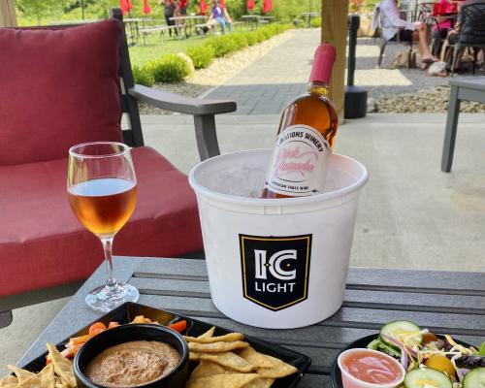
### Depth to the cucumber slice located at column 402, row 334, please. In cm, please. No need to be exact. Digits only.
83

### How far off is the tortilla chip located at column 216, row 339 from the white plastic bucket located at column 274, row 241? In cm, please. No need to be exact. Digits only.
13

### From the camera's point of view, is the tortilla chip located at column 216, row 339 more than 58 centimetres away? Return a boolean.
true

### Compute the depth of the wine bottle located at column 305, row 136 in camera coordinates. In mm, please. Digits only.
919

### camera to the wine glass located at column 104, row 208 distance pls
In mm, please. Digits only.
971

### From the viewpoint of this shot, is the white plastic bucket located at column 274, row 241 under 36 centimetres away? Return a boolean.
false

